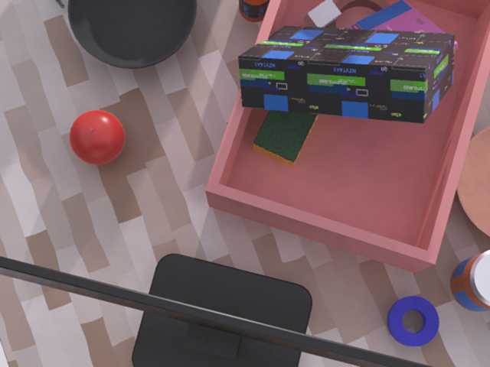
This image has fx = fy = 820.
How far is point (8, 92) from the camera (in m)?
1.178
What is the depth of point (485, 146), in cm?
114.7
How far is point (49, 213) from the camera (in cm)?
114.3
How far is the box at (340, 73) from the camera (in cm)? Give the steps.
Physical size ≈ 27.2 cm
Endpoints: (239, 69), (452, 79)
Size in pixels = √((452 - 239)² + (79 - 69)²) = 213 px
Distance from the camera = focal length · physical size / size in pixels = 820 · 27.2 / 213 = 104.7 cm
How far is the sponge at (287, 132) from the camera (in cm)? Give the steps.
Physical size ≈ 6.3 cm
Endpoints: (263, 120), (304, 141)
Size in pixels = √((304 - 263)² + (141 - 120)²) = 46 px
Distance from the camera = focal length · physical size / size in pixels = 820 · 6.3 / 46 = 112.3 cm
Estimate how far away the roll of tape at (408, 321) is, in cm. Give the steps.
Physical size ≈ 7.0 cm
Endpoints: (387, 321), (439, 321)
Size in pixels = 439 - 387 = 52 px
Distance from the camera = focal length · physical size / size in pixels = 820 · 7.0 / 52 = 110.4 cm
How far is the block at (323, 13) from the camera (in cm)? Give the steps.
Physical size ≈ 4.6 cm
Endpoints: (308, 25), (335, 6)
Size in pixels = √((335 - 308)² + (25 - 6)²) = 33 px
Distance from the camera = focal length · physical size / size in pixels = 820 · 4.6 / 33 = 114.3 cm
